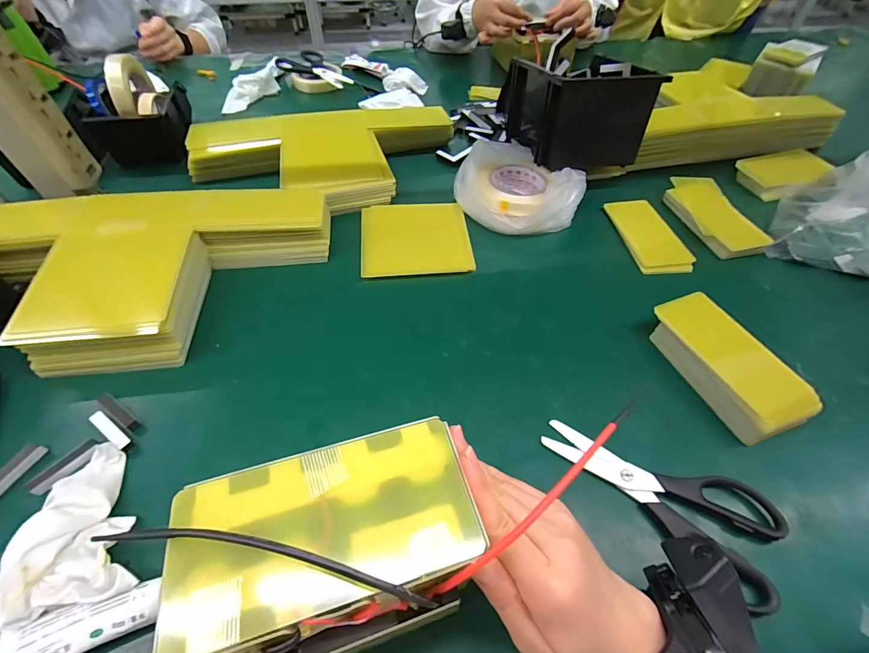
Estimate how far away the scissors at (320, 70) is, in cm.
81.7
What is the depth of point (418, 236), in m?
0.531
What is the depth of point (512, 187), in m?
0.529
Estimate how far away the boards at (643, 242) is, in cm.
54.5
